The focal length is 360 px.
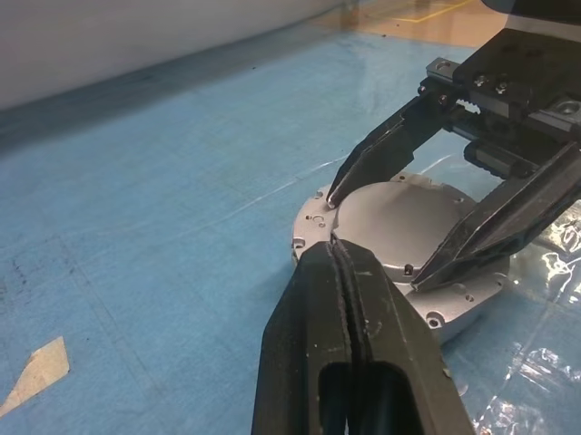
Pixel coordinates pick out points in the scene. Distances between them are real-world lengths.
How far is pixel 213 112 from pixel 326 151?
16.5cm

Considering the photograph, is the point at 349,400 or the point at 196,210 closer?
the point at 349,400

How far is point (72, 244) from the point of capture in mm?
244

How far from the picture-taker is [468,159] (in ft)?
0.581

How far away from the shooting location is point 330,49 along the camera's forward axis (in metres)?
0.568

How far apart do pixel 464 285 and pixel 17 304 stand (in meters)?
0.238

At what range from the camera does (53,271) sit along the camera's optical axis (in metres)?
0.224

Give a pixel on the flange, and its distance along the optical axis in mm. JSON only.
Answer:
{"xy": [309, 231], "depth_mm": 165}

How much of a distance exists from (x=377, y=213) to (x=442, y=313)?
0.161 ft

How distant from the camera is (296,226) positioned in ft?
0.554

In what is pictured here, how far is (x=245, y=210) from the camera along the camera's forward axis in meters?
0.252

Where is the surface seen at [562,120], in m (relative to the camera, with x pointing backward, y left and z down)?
(-0.127, -0.098, -0.036)

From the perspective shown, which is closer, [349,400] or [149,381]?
[349,400]

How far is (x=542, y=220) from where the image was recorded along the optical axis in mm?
122

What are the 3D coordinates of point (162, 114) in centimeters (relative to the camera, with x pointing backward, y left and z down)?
(-41.7, 15.0, -12.4)

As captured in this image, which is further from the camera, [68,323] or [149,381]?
[68,323]

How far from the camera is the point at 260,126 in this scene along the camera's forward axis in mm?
363

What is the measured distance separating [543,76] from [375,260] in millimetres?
117
